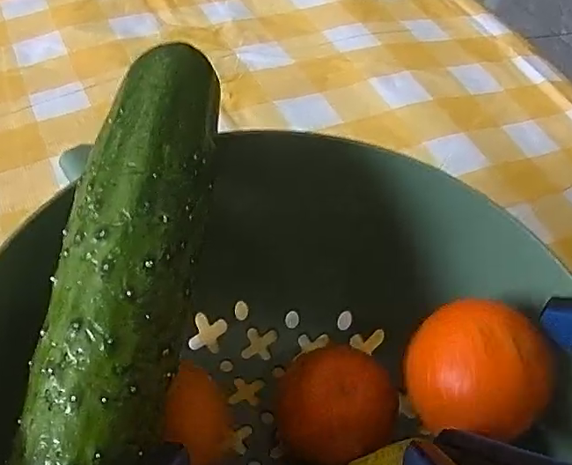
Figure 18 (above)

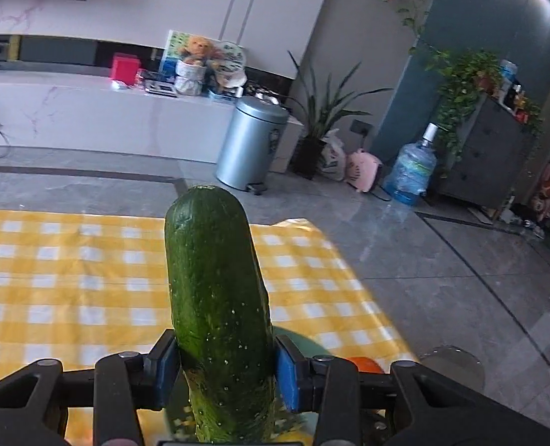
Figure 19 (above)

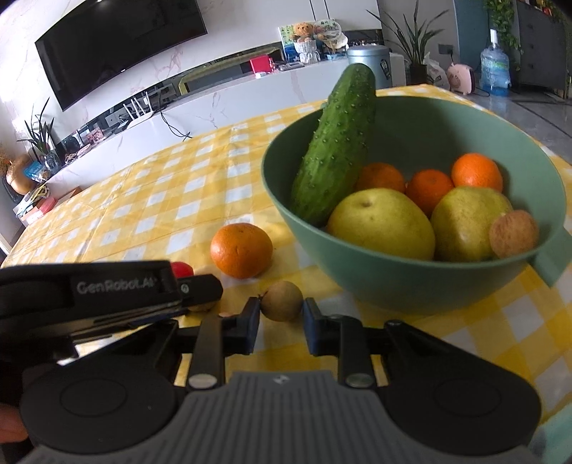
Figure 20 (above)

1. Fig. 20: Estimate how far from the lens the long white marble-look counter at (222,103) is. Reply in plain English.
Looks like 57.7 inches.
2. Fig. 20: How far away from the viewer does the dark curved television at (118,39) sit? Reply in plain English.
The camera is 43.7 inches from the dark curved television at (118,39).
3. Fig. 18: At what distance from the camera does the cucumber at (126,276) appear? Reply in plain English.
Depth: 6.3 inches.
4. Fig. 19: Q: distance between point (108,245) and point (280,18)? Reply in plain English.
Just about 69.8 inches.
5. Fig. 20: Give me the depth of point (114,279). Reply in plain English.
It's roughly 3.2 inches from the lens.
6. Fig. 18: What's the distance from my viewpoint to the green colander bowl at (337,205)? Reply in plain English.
Close to 9.2 inches.
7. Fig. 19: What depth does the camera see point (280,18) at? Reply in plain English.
That's 71.3 inches.
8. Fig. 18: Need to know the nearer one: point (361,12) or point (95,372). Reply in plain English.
Looks like point (95,372).
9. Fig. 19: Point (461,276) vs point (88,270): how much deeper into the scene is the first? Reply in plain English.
57.0 inches behind.
